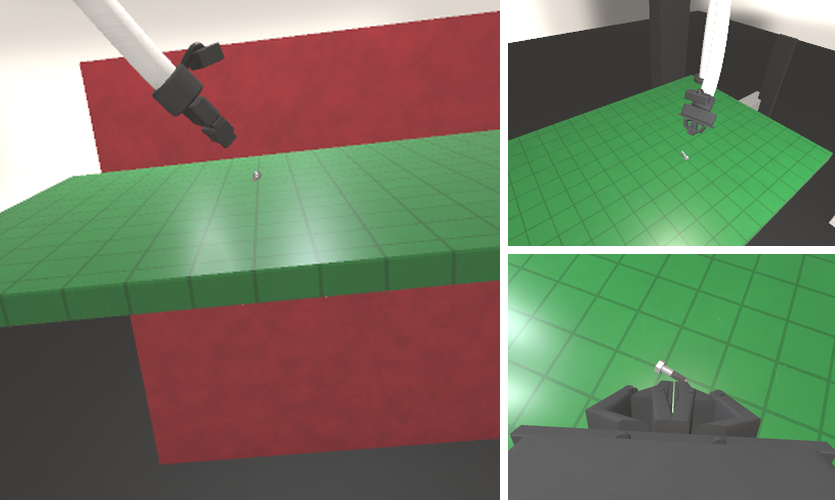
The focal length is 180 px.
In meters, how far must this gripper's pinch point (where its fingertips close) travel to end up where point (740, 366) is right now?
0.106

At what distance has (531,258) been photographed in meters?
0.225

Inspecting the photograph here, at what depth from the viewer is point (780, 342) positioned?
19.3 cm

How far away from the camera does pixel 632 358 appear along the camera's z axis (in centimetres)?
18.6

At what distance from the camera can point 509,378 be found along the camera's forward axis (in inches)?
7.07

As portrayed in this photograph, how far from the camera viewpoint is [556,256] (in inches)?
8.90

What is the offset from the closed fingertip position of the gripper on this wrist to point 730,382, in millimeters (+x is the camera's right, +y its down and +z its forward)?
(60, -8, 70)

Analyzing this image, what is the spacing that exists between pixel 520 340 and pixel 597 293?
98 millimetres

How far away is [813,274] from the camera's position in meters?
0.219

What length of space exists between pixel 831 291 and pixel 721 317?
14.0 cm

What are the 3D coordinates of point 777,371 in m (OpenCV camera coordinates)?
(0.111, -0.006, 0.183)

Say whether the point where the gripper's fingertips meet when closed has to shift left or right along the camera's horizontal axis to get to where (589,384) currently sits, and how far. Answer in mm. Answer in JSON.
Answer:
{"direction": "left", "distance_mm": 84}

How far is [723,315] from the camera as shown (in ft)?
0.663

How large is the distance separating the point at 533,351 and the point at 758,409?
0.791ft

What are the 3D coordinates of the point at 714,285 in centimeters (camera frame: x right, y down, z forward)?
(5.3, -11.1, 21.4)

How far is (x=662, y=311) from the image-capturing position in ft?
0.666

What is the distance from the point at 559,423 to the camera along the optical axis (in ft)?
0.548

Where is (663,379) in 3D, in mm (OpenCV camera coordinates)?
(-8, 2, 180)

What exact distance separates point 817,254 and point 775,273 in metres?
0.068

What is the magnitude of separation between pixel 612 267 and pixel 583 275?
37 mm

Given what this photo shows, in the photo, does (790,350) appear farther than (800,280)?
No

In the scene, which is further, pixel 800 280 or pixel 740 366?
pixel 800 280

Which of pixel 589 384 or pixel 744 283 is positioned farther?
pixel 744 283

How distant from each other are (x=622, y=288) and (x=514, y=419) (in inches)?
7.03
